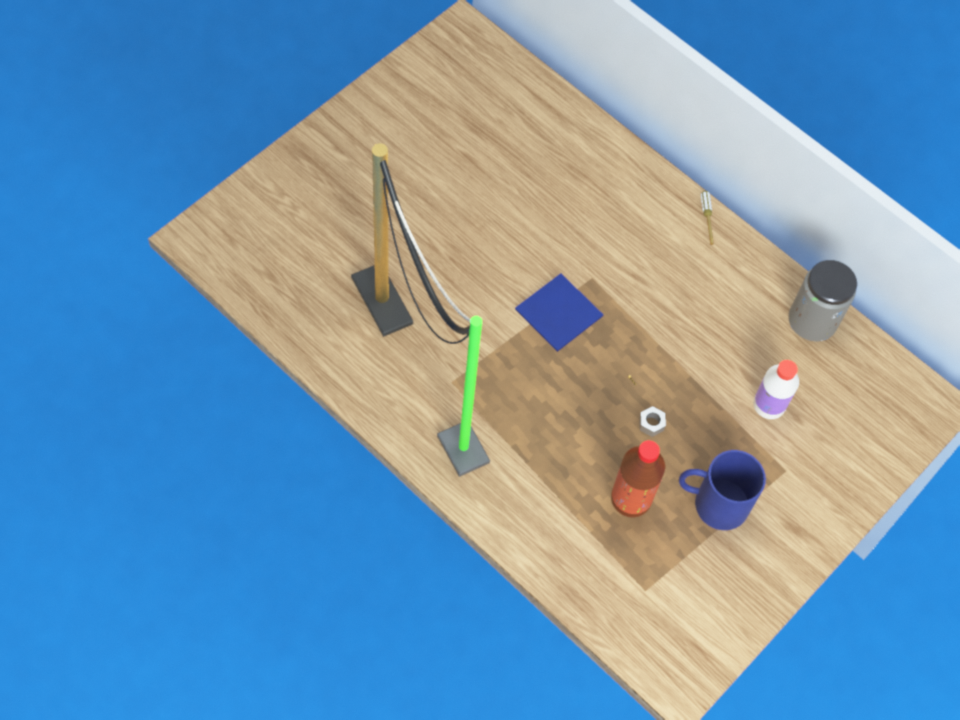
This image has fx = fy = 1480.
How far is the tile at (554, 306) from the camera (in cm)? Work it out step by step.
Real size ≈ 10.3 cm
Endpoints: (538, 290), (580, 333)
Apparent size = √((580 − 538)² + (333 − 290)²) = 60 px
Distance = focal length × real size / apparent size = 1480 × 10.3 / 60 = 254.1 cm
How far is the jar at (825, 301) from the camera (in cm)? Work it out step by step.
Real size ≈ 7.9 cm
Endpoints: (800, 289), (845, 311)
Apparent size = √((845 − 800)² + (311 − 289)²) = 50 px
Distance = focal length × real size / apparent size = 1480 × 7.9 / 50 = 233.8 cm
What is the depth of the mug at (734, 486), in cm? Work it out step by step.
Real size ≈ 12.0 cm
Endpoints: (695, 506), (764, 472)
Apparent size = √((764 − 695)² + (506 − 472)²) = 77 px
Distance = focal length × real size / apparent size = 1480 × 12.0 / 77 = 230.6 cm
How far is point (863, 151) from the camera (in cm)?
366.6
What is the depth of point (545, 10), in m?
2.690
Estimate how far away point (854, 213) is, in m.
2.424
